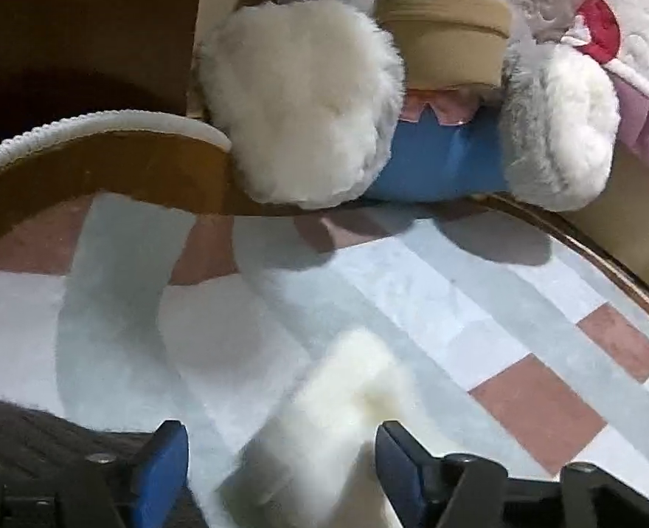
Operator: what is distance of pixel (13, 460) to the camera
(A) 21 cm (B) 10 cm (C) 7 cm (D) 14 cm
Robot: D
Operator: what is distance of pixel (619, 384) to the camera
(A) 157 cm (B) 33 cm (C) 72 cm
Robot: B
Operator: what is distance of pixel (535, 460) to the camera
(A) 26 cm (B) 45 cm
Robot: A
Operator: what is distance of pixel (613, 20) to the camera
(A) 149 cm (B) 37 cm (C) 19 cm (D) 75 cm
Robot: B
Operator: what is distance of pixel (208, 327) to the camera
(A) 28 cm (B) 18 cm (C) 12 cm
Robot: A
Operator: what is distance of pixel (568, 135) to the camera
(A) 69 cm (B) 35 cm (C) 139 cm
Robot: B
Operator: Estimate how far pixel (613, 20) lies from pixel (208, 327) in the physical scene.
(A) 39 cm (B) 21 cm
Robot: A
Operator: Please report the distance between the lens and pixel (299, 147).
(A) 29 cm (B) 17 cm (C) 10 cm
Robot: A
